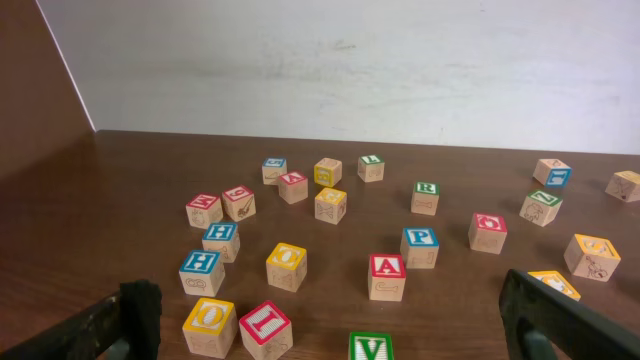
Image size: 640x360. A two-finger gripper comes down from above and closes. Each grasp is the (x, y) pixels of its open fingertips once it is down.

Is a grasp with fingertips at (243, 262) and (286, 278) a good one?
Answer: No

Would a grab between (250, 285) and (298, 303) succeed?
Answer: No

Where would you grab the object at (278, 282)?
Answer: [[269, 249], [291, 306]]

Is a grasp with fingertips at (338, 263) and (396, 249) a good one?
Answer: No

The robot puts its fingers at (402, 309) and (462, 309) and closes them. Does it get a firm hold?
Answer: No

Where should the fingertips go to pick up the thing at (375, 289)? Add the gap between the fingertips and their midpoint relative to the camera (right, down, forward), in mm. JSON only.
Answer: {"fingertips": [[357, 282], [412, 284]], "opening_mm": 52, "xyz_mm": [61, 99, 311]}

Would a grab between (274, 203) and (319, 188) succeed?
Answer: Yes

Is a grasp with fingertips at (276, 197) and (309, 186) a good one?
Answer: Yes

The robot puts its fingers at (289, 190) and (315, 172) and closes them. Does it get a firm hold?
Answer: No

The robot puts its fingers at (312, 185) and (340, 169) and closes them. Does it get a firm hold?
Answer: Yes

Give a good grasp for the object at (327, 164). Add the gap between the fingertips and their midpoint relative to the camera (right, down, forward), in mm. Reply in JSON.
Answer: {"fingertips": [[310, 174], [341, 186]], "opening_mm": 59, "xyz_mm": [7, -1, 483]}

